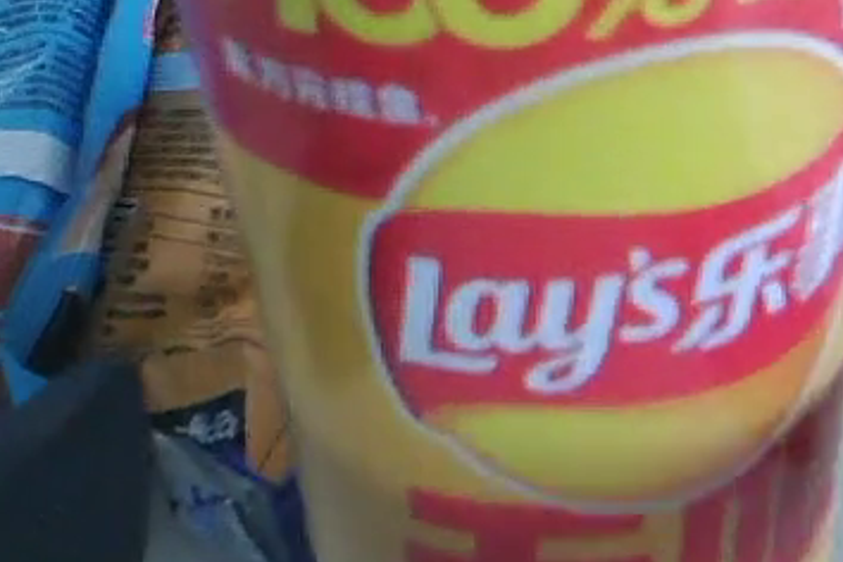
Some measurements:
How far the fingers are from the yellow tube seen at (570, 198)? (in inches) 1.5 inches
